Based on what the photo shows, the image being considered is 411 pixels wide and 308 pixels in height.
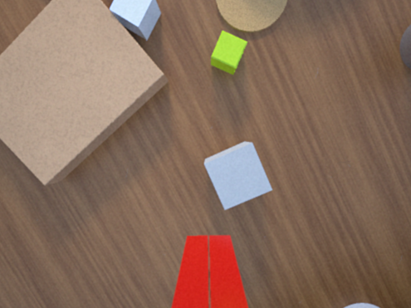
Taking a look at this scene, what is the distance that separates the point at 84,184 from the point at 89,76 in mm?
143

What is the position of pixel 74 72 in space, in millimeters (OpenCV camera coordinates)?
(-153, -94, 275)

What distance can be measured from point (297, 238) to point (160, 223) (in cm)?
19.1

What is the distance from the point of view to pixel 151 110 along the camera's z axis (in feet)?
1.016

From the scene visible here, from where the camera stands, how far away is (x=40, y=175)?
284 mm

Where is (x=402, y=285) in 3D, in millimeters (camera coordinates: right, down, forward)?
(276, 186, 320)

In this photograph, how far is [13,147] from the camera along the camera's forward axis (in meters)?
0.282

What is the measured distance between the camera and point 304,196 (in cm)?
31.4

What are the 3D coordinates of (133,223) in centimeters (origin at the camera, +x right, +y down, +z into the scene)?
(-10.2, 9.9, 32.1)

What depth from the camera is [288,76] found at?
303 millimetres

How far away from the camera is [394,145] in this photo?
30.7cm

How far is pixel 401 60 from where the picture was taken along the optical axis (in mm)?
300

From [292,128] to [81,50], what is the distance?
272 millimetres

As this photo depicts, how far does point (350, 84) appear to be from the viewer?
30.3 cm

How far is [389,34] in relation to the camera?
0.977ft
